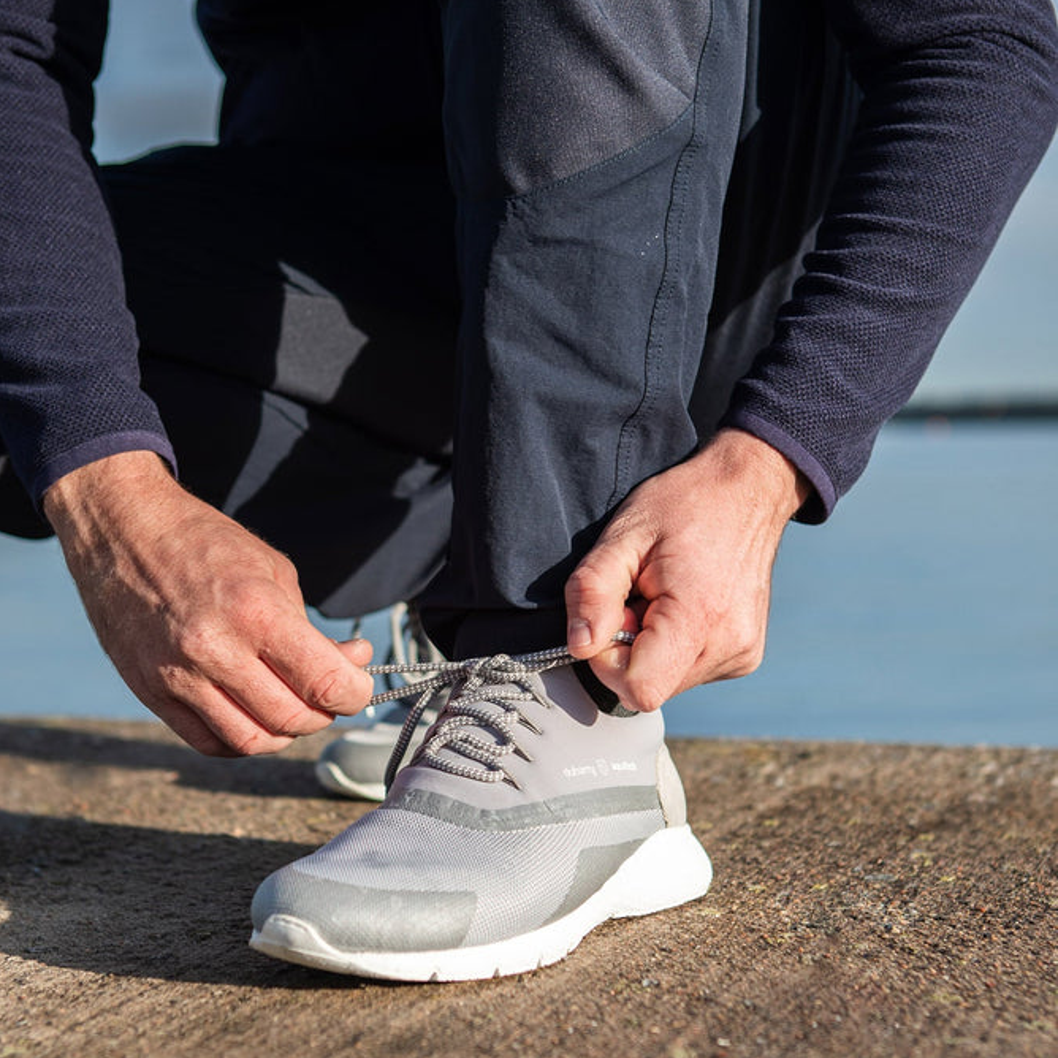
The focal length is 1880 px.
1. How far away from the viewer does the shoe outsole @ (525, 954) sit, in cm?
Roughly 90 cm
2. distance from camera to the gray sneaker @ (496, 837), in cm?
Roughly 92 cm
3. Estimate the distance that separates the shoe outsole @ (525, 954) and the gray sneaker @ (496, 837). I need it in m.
Roughly 0.06 m
